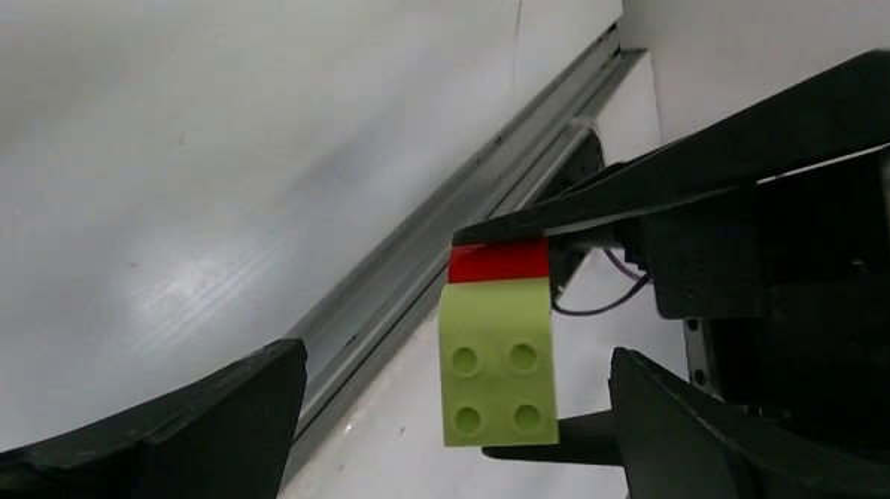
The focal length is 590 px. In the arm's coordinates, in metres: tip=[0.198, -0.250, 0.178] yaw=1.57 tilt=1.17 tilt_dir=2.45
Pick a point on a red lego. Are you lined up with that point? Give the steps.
Red lego: pixel (518, 259)
Where the gripper would land if lowered vertically: (126, 309)
Gap right in the image ~ 0.041 m
Gap up in the image ~ 0.024 m
Image right, in the arm's axes = (cos(yaw), sin(yaw)) = (cos(1.57), sin(1.57)) = (0.001, 1.000)
Image up, in the arm's axes = (-sin(yaw), cos(yaw)) = (-1.000, 0.001)
Move = gap right * image right + gap up * image up = 0.041 * (0.001, 1.000) + 0.024 * (-1.000, 0.001) = (-0.024, 0.041) m
Goal = tip + move = (0.198, -0.250) + (-0.024, 0.041) = (0.174, -0.209) m
Distance to move = sqrt((-0.024)**2 + 0.041**2) = 0.048 m
Lined up (within 0.02 m)? 0.048 >= 0.02, so no
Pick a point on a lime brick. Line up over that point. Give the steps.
Lime brick: pixel (498, 393)
Where the gripper would land if lowered vertically: (126, 309)
Gap right in the image ~ 0.019 m
Gap up in the image ~ -0.013 m
Image right, in the arm's axes = (cos(yaw), sin(yaw)) = (cos(1.57), sin(1.57)) = (0.001, 1.000)
Image up, in the arm's axes = (-sin(yaw), cos(yaw)) = (-1.000, 0.001)
Move = gap right * image right + gap up * image up = 0.019 * (0.001, 1.000) + (-0.013) * (-1.000, 0.001) = (0.013, 0.019) m
Goal = tip + move = (0.198, -0.250) + (0.013, 0.019) = (0.211, -0.231) m
Distance to move = sqrt(0.013**2 + 0.019**2) = 0.023 m
Lined up before moving (within 0.02 m)? 0.023 >= 0.02, so no
